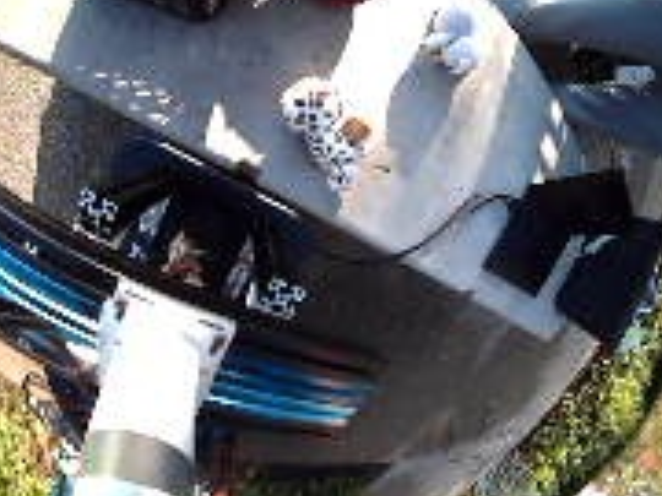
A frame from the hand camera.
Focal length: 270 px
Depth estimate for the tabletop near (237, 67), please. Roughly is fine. 351 millimetres
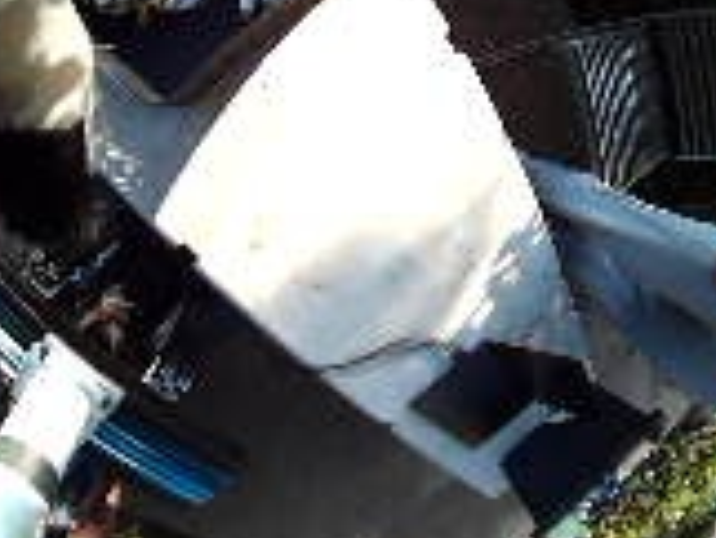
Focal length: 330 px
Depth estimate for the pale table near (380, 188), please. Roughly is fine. 565 millimetres
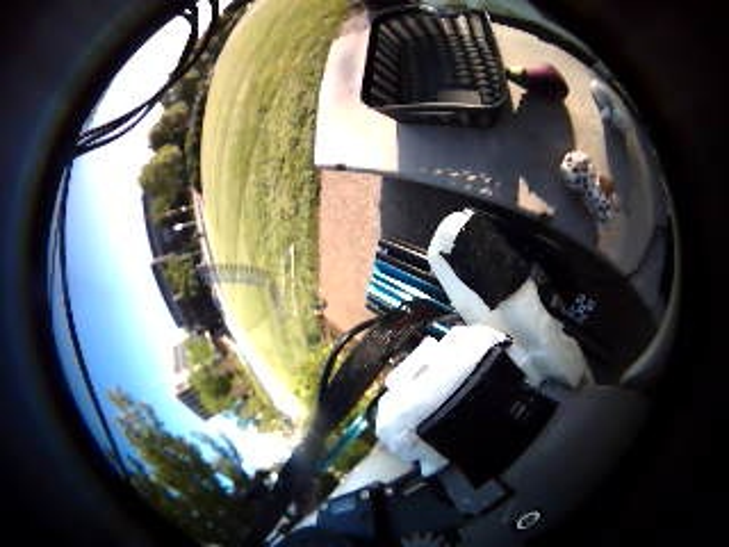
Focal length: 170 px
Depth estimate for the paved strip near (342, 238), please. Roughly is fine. 1410 millimetres
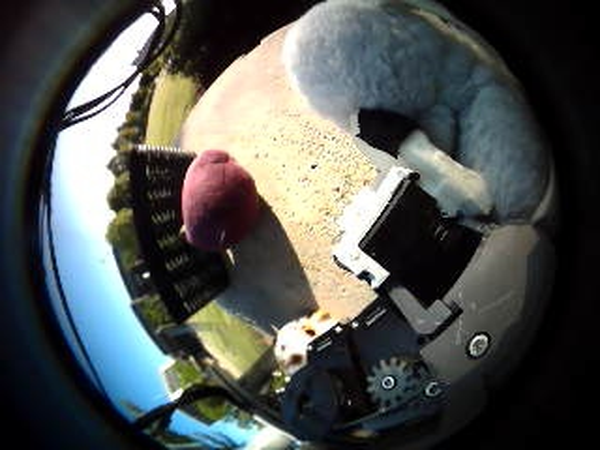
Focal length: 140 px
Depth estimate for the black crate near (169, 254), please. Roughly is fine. 177 millimetres
